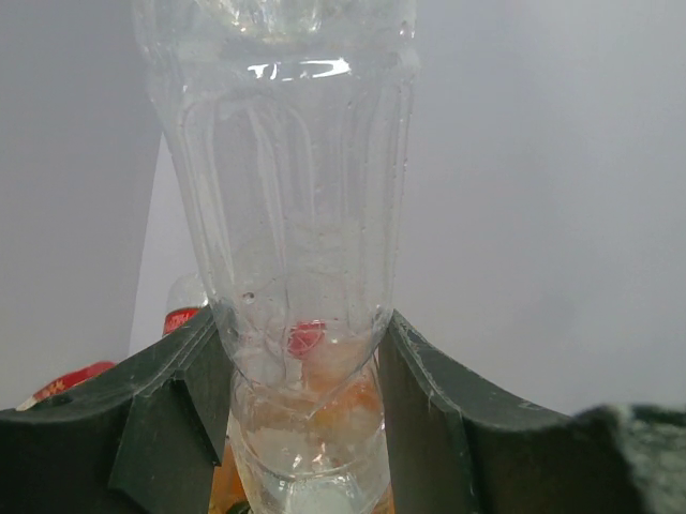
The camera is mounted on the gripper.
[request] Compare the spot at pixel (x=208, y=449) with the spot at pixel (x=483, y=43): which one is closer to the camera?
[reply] spot at pixel (x=208, y=449)
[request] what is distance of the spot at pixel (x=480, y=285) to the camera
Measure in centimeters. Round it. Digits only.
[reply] 55
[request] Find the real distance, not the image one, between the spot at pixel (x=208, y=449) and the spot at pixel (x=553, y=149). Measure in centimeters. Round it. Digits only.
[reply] 51
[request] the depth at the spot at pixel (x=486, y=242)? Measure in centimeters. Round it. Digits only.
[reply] 54
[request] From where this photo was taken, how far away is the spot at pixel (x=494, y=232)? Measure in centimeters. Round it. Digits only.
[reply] 54
